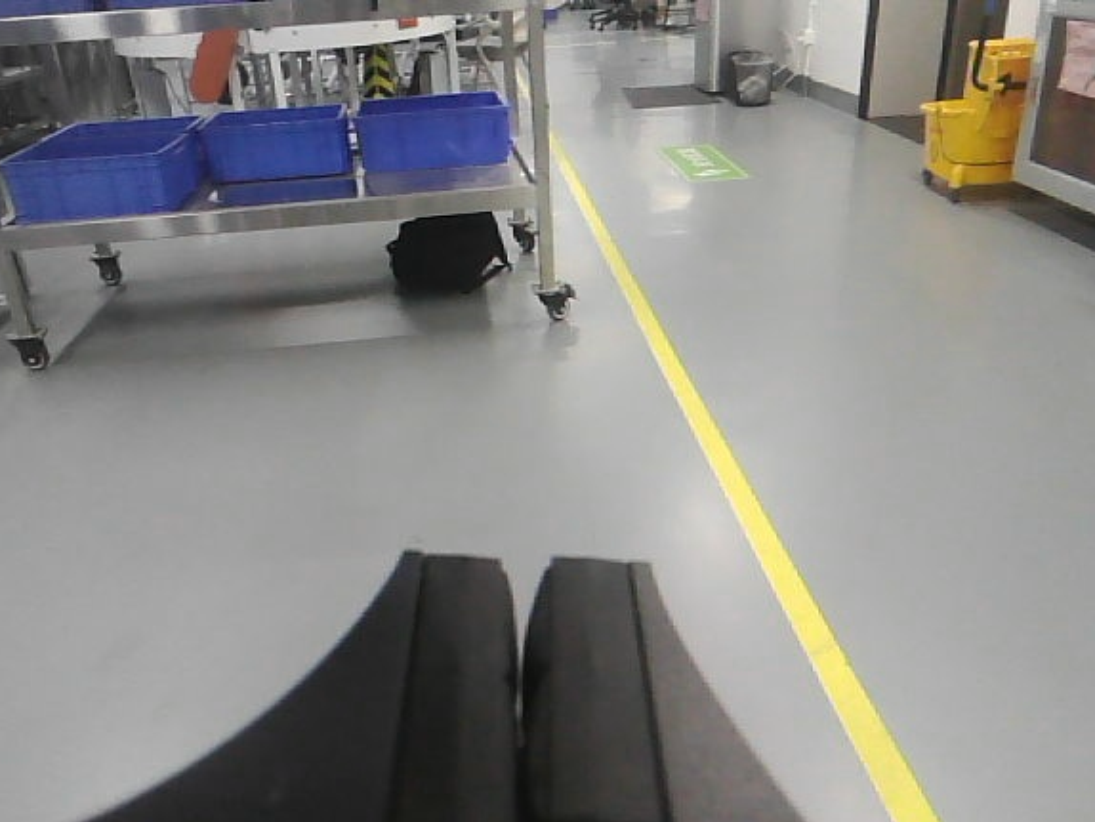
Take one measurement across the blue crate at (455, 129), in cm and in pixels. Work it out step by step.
Actual size ~ 43.9 cm
Edges: (358, 137), (509, 126)
Size in the image = sqrt((509 - 358)**2 + (137 - 126)**2) = 151 px
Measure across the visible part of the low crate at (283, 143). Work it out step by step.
Actual size ~ 42.0 cm
Edges: (204, 148), (348, 139)
Size in the image = sqrt((348 - 204)**2 + (148 - 139)**2) = 144 px
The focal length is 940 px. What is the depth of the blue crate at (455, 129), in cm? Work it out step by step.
Depth = focal length * actual size / size in the image = 940 * 43.9 / 151 = 273.3 cm
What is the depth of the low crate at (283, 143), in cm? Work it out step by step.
Depth = focal length * actual size / size in the image = 940 * 42.0 / 144 = 274.2 cm
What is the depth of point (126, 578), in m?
1.660
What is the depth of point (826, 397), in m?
2.170
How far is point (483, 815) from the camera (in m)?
0.079
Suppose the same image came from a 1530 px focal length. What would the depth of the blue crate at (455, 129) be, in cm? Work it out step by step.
Depth = focal length * actual size / size in the image = 1530 * 43.9 / 151 = 444.8 cm
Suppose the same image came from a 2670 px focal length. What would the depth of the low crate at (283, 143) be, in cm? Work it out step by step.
Depth = focal length * actual size / size in the image = 2670 * 42.0 / 144 = 778.8 cm
